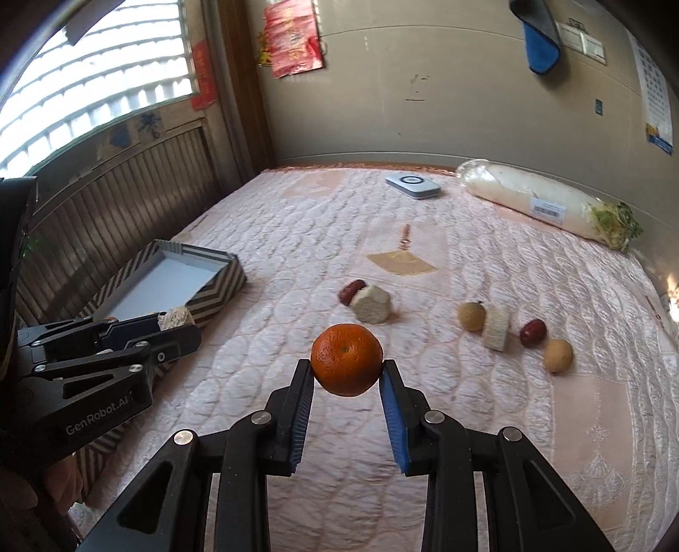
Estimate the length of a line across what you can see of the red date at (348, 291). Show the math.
Actual size ≈ 2.7 cm
Endpoints: (340, 302), (360, 279)
Apparent size = √((360 - 340)² + (302 - 279)²) = 30 px
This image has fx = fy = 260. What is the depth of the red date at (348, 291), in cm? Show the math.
Depth = focal length × actual size / apparent size = 260 × 2.7 / 30 = 23.4 cm
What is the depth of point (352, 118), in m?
0.61
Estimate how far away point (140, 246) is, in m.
0.45
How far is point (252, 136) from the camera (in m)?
0.66
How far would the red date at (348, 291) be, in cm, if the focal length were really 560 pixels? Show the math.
Depth = focal length × actual size / apparent size = 560 × 2.7 / 30 = 50.4 cm
